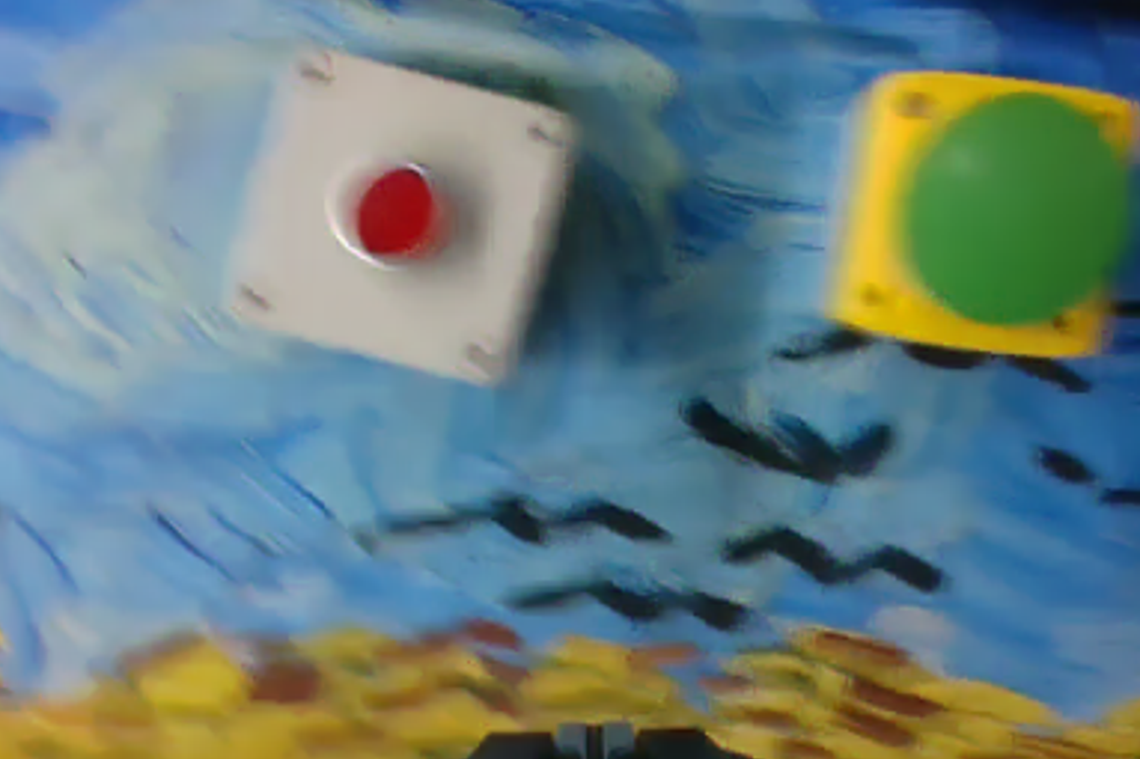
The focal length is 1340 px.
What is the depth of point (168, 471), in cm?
43.4
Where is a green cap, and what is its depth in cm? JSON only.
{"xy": [1016, 194], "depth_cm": 34.7}
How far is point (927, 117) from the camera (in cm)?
36.3
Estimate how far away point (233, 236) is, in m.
0.429
